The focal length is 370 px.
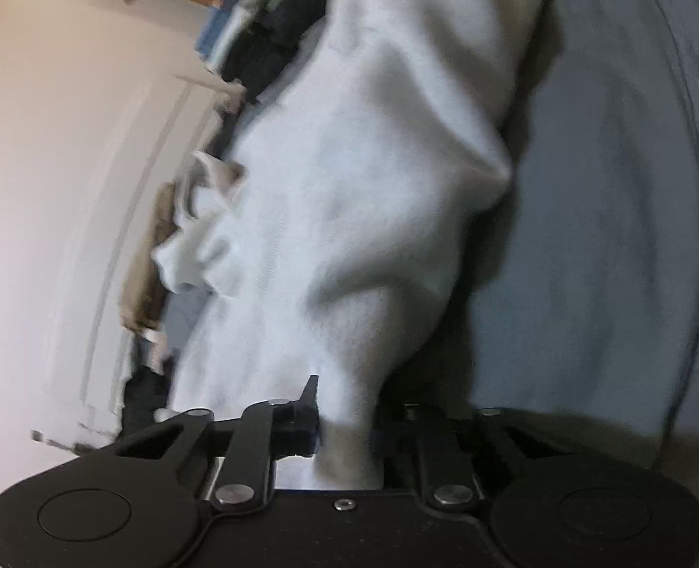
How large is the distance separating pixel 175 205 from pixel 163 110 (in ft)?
2.020

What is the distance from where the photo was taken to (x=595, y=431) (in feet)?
0.284

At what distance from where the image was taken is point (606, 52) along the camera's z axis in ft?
0.376

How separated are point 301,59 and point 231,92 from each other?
1.276 meters

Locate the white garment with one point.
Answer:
(350, 207)

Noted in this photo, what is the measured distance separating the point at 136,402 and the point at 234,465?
708 millimetres

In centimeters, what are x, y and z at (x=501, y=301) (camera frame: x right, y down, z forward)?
(5.7, 0.6, 13.3)

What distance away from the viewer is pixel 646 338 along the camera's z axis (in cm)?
8.3

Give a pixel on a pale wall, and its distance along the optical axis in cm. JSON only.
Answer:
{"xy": [36, 192], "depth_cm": 131.5}

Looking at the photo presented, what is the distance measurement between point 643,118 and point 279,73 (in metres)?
0.934

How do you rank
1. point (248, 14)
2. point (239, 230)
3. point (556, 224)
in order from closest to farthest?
point (556, 224), point (239, 230), point (248, 14)

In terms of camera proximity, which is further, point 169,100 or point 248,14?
point 169,100

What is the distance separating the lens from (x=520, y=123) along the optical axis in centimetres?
14.7

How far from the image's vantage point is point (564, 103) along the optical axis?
0.425ft

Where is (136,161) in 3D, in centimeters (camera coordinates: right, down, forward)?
(-102.4, -59.9, 152.9)

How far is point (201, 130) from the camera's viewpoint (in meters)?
1.660

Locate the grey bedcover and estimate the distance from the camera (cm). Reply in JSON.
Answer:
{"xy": [610, 217], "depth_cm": 10.3}

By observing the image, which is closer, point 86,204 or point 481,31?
point 481,31

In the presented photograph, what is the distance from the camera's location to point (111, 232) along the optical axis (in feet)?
4.882

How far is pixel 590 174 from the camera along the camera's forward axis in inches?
4.44
